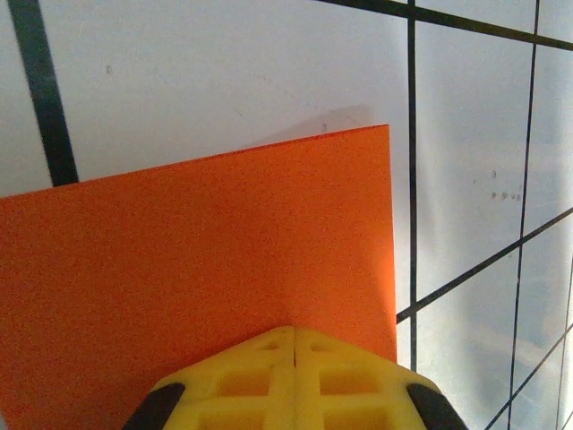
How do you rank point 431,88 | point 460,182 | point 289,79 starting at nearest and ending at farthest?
point 289,79, point 431,88, point 460,182

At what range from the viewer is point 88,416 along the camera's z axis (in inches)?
2.54

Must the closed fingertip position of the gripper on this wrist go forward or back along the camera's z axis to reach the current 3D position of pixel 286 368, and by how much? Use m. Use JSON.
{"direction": "back", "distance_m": 0.024}

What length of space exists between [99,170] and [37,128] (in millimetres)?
11

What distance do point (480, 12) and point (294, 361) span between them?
0.466 feet

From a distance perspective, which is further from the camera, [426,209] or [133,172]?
[426,209]

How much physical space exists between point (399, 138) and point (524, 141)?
0.102 metres

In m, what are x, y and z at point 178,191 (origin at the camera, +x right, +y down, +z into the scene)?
(-0.020, -0.005, 0.068)

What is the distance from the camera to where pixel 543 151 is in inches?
7.54

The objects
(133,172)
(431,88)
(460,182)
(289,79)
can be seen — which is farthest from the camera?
(460,182)

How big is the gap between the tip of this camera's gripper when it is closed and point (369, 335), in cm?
3.0

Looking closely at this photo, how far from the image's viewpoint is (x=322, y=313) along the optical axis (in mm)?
96

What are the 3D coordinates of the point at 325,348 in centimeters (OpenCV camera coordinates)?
(0.9, 2.9, 7.8)

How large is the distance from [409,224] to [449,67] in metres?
0.058

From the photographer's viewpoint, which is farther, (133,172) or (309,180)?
(309,180)

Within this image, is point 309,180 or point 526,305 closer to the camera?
point 309,180

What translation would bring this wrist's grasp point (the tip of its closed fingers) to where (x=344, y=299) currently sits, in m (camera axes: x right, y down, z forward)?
(0.015, -0.011, 0.007)

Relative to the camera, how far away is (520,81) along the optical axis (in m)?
0.162

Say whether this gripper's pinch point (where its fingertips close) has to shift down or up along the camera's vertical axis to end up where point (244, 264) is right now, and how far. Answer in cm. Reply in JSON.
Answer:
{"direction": "up", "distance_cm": 2.4}

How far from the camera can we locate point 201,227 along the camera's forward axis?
7.2 cm

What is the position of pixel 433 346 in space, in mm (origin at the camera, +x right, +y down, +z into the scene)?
(61, 53, 144)

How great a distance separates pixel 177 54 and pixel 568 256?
0.955 ft

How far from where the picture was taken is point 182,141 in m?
0.070

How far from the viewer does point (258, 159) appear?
7.7cm

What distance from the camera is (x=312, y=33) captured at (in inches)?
3.39

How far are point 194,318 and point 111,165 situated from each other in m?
0.035

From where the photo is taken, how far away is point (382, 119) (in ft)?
0.348
